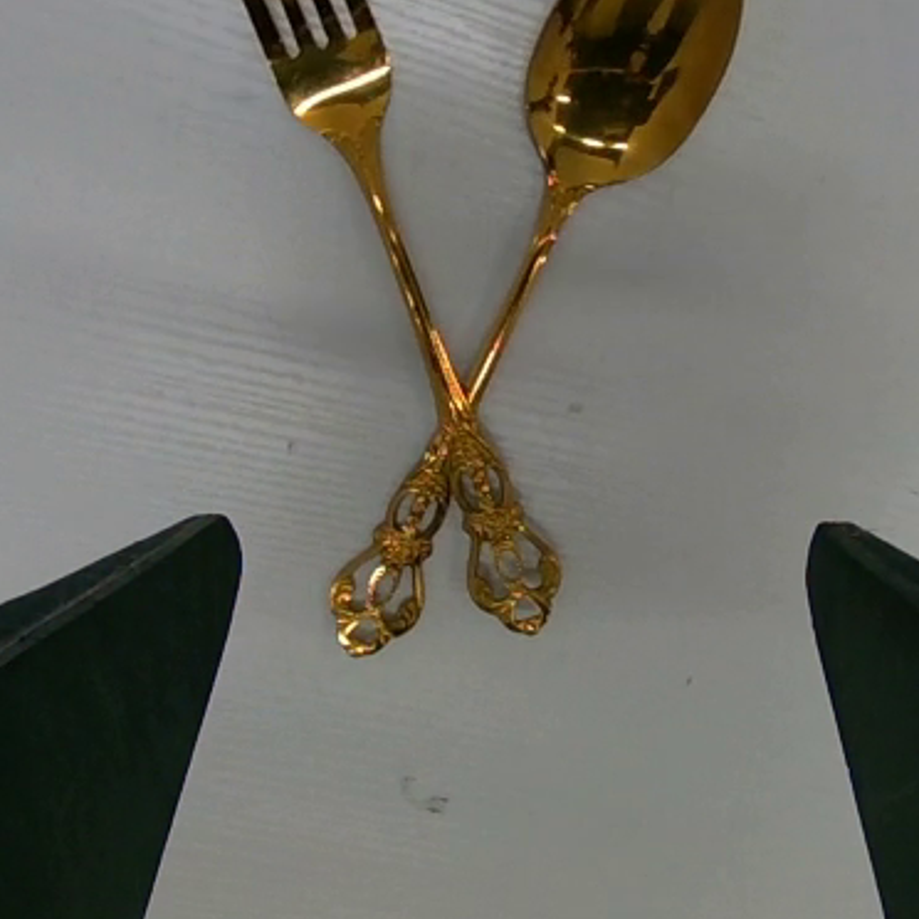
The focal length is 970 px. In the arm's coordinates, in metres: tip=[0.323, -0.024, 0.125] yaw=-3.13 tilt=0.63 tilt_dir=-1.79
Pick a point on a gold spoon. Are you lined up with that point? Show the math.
Gold spoon: at (631, 55)
Spot straight below the gripper: (472, 388)
Offset right in the picture ≈ 0.035 m
Offset up in the picture ≈ 0.079 m
Picture right, in the arm's axes = (cos(yaw), sin(yaw)) = (cos(-3.13), sin(-3.13)) = (-1.000, -0.012)
Picture up, in the arm's axes = (-sin(yaw), cos(yaw)) = (0.012, -1.000)
Move = offset right × picture right + offset up × picture up = 0.035 × (-1.000, -0.012) + 0.079 × (0.012, -1.000) = (-0.034, -0.079) m
Goal = tip + move = (0.323, -0.024) + (-0.034, -0.079) = (0.289, -0.103) m
Distance to move = √((-0.034)² + (-0.079)²) = 0.086 m
Lined up (within 0.02 m)? 0.086 ≥ 0.02, so no
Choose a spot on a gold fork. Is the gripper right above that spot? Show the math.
Gold fork: at (334, 77)
Spot straight below the gripper: (472, 388)
Offset right in the picture ≈ -0.030 m
Offset up in the picture ≈ 0.075 m
Picture right, in the arm's axes = (cos(yaw), sin(yaw)) = (cos(-3.13), sin(-3.13)) = (-1.000, -0.012)
Picture up, in the arm's axes = (-sin(yaw), cos(yaw)) = (0.012, -1.000)
Move = offset right × picture right + offset up × picture up = -0.030 × (-1.000, -0.012) + 0.075 × (0.012, -1.000) = (0.031, -0.075) m
Goal = tip + move = (0.323, -0.024) + (0.031, -0.075) = (0.354, -0.099) m
Distance to move = √(0.031² + (-0.075)²) = 0.081 m
Lined up (within 0.02 m)? 0.081 ≥ 0.02, so no
